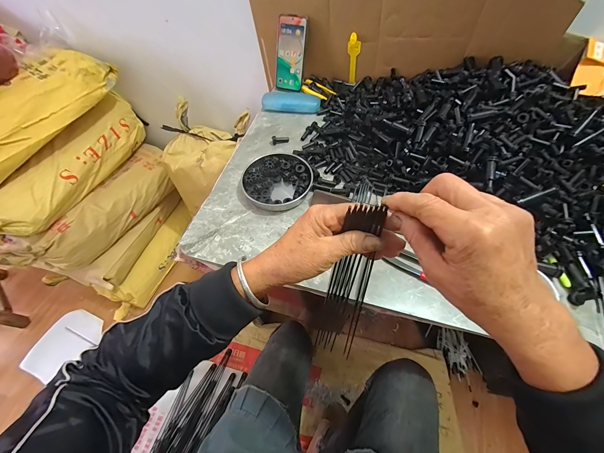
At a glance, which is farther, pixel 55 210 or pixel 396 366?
pixel 55 210

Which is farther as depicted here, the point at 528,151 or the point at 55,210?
the point at 55,210

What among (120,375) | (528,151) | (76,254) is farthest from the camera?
(76,254)

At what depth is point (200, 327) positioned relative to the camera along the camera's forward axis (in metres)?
0.255

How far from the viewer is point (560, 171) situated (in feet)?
1.570

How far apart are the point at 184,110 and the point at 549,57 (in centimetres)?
103.7

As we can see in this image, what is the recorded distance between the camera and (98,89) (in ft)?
2.927

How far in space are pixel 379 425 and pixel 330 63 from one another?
87.4 cm

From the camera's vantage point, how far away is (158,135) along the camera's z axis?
1224mm

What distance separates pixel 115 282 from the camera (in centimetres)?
105.9

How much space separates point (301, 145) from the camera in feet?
2.040

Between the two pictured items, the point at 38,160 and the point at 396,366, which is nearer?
the point at 396,366

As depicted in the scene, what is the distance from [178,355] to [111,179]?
106.3 cm

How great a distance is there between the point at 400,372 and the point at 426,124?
0.508 metres

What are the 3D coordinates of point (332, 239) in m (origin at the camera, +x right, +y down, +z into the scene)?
(0.030, 0.012, 0.256)

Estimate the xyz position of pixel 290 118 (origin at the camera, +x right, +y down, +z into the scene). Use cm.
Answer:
(-3.0, -28.0, 68.0)

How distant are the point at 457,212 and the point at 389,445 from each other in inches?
19.11

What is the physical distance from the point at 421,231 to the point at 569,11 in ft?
2.205

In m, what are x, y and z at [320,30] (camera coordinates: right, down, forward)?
(0.049, -0.510, 0.679)

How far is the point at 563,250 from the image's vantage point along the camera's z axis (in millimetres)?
433

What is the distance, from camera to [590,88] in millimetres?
557

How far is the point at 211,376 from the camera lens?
3.499ft

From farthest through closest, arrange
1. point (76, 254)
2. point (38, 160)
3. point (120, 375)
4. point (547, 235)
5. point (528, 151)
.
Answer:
point (76, 254), point (38, 160), point (528, 151), point (547, 235), point (120, 375)
